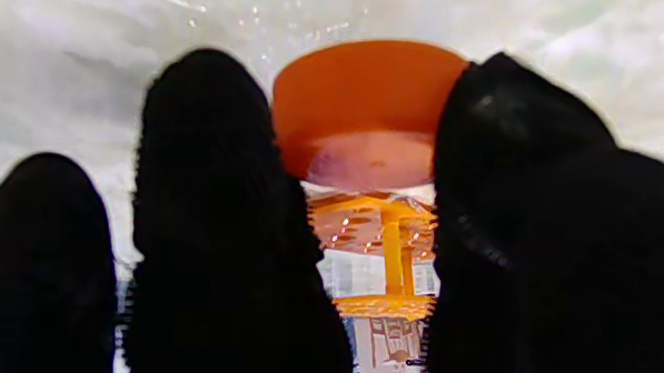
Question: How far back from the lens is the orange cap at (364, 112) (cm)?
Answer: 10.1 cm

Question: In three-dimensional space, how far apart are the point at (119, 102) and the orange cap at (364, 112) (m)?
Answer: 0.106 m

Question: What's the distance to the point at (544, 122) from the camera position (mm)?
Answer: 84 mm

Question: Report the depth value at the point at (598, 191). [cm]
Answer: 6.6 cm

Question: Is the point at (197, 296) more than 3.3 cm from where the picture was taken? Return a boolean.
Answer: true

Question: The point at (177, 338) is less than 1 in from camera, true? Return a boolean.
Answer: false

